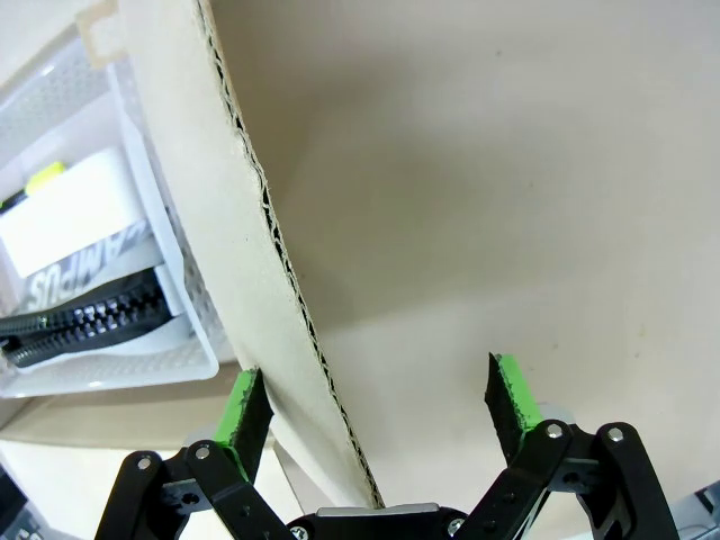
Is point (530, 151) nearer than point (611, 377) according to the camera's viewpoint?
Yes

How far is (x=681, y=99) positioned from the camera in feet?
0.667

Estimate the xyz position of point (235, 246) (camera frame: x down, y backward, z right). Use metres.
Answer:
(-0.009, -0.115, -0.036)

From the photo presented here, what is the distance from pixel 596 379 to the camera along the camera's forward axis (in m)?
0.289

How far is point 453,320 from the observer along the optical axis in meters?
0.284

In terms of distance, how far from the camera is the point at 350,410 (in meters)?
0.322

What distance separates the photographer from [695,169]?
21.9 centimetres

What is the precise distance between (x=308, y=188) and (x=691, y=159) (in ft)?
0.906

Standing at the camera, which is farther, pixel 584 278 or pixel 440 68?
pixel 584 278

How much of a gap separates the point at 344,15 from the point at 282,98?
66 mm

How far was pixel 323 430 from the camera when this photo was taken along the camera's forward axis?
13.2cm

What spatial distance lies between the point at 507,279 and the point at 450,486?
21.1 centimetres

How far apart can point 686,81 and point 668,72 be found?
1.8 cm

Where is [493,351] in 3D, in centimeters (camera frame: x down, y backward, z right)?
(5.4, -28.9, 9.8)

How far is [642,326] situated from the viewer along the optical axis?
268mm

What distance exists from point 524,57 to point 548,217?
0.344 ft

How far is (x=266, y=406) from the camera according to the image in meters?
0.137

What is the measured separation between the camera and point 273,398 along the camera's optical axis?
141mm

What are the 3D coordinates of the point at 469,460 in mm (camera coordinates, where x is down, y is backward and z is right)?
(162, -332, 97)

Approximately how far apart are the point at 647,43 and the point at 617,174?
9.9 cm

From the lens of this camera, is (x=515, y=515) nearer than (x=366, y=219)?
Yes

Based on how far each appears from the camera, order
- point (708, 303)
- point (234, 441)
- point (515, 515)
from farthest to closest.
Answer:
point (708, 303) → point (234, 441) → point (515, 515)

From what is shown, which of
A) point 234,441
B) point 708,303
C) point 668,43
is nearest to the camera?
point 234,441
